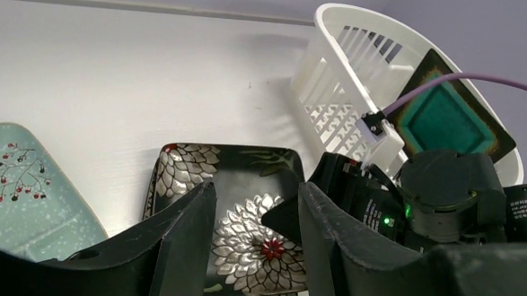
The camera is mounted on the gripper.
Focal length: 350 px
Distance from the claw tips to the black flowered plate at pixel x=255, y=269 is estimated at 28.6 cm.
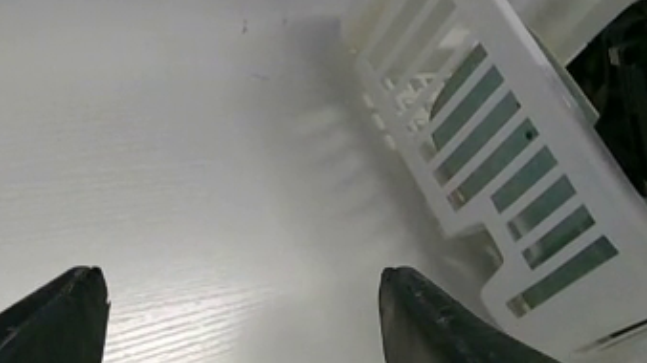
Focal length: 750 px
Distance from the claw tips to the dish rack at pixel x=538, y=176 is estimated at 34.8 cm.
